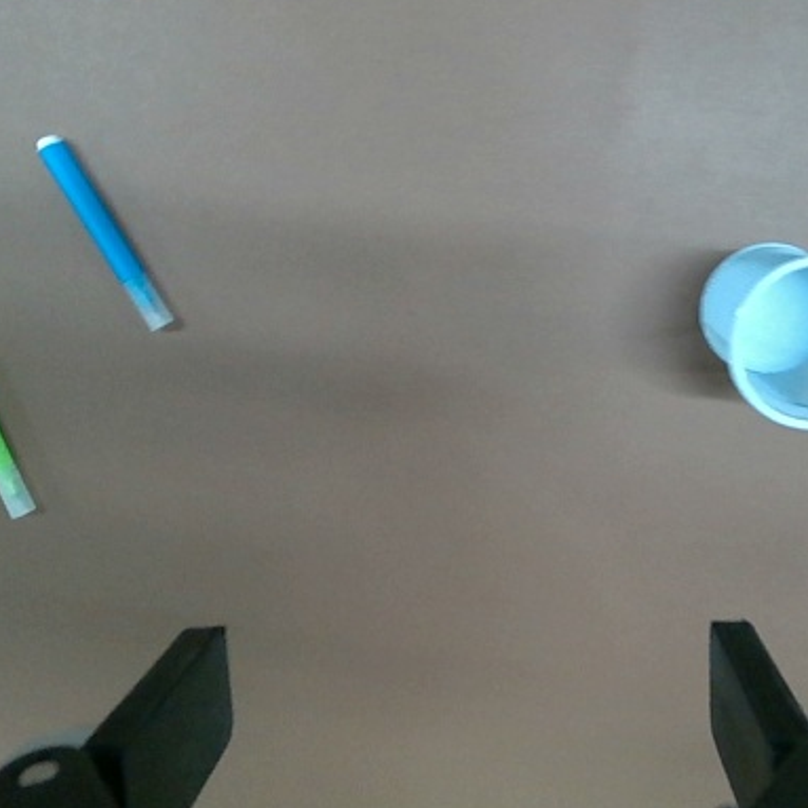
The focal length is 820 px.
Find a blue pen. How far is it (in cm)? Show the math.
Location: (62, 165)
Endpoints: (46, 138), (163, 326)
Size in pixels = √((163 - 46)² + (326 - 138)²) = 221 px
Real size ≈ 13.1 cm
Distance = focal length · real size / size in pixels = 820 · 13.1 / 221 = 48.6 cm
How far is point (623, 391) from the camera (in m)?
0.514
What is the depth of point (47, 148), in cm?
49.0
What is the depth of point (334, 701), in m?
0.567
